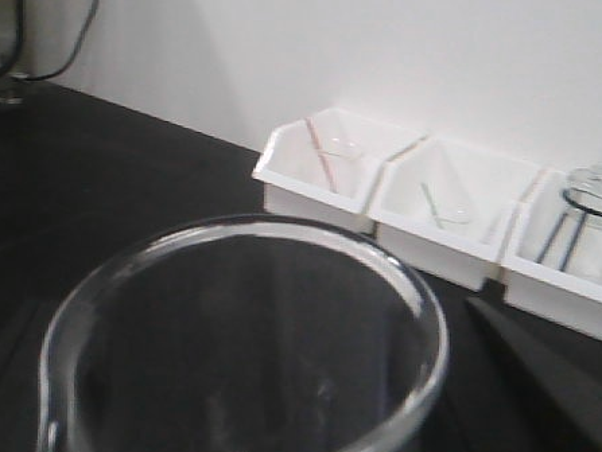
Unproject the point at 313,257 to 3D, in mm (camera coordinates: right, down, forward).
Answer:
(2, 6, 122)

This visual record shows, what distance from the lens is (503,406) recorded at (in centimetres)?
9.3

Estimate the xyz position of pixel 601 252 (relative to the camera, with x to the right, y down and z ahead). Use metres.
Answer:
(0.356, 0.029, 0.833)

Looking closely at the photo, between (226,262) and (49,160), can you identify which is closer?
(226,262)

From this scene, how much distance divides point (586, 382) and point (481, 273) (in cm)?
70.9

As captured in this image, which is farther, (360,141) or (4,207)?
(360,141)

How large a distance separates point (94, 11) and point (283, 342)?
122.4 centimetres

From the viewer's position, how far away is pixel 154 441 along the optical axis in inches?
4.05

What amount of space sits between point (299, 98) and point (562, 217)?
1.475ft

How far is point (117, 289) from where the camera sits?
0.115 metres

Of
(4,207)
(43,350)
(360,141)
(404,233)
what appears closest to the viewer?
(43,350)

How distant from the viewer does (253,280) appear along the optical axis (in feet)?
0.408

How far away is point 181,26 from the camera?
1.136 m

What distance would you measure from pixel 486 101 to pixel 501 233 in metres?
0.258

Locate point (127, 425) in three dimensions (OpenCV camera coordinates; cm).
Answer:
(-2.6, 3.0, 10.0)

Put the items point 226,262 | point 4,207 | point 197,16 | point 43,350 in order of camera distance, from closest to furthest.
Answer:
point 43,350
point 226,262
point 4,207
point 197,16

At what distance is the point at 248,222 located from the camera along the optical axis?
13.5 centimetres

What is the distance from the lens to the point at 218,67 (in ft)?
3.712

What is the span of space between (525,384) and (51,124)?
1.026m

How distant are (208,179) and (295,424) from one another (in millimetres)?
819

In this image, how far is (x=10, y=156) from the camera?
0.889 metres

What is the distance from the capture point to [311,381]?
0.383 feet
